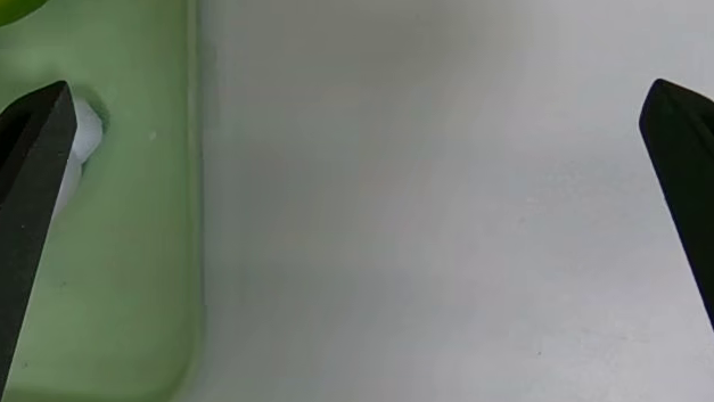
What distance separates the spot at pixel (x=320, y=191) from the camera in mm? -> 269 millimetres
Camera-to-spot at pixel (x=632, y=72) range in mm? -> 255 millimetres
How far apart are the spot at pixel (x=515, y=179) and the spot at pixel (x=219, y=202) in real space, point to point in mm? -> 106 millimetres
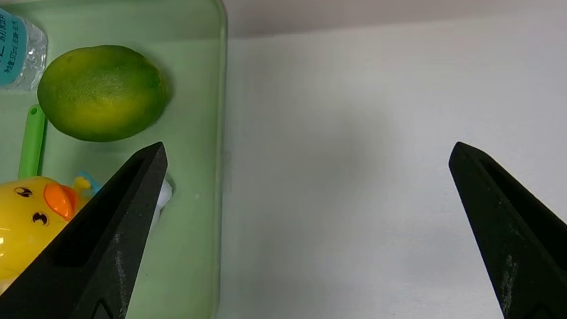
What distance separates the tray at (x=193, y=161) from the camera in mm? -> 280 millimetres
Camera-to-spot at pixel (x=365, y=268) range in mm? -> 247 millimetres
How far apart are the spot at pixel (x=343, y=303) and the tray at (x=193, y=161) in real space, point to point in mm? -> 148 millimetres
